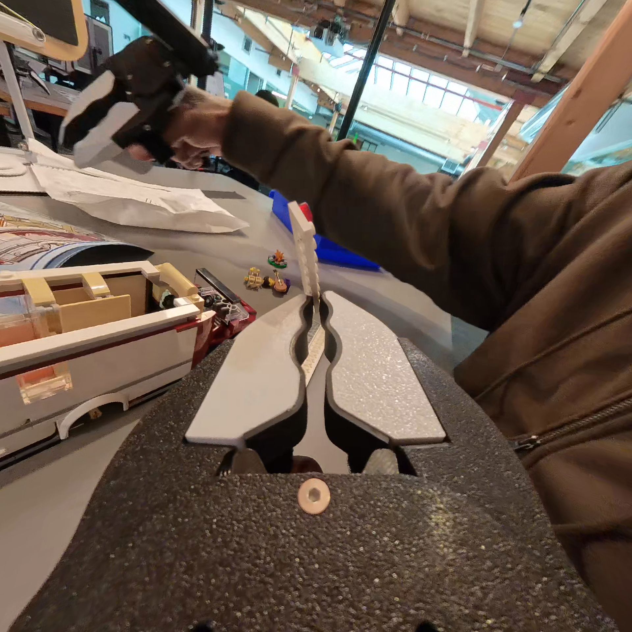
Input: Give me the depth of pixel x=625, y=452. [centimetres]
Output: Around 15.2 cm
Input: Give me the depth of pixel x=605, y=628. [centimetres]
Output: Around 3.9 cm
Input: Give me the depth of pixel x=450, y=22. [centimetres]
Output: Around 435.3 cm
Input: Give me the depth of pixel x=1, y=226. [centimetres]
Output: Around 18.9 cm
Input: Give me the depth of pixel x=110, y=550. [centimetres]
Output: Around 4.6 cm
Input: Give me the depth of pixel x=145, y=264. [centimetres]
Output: Around 18.3 cm
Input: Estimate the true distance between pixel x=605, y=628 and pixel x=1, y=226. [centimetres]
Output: Around 32.5 cm
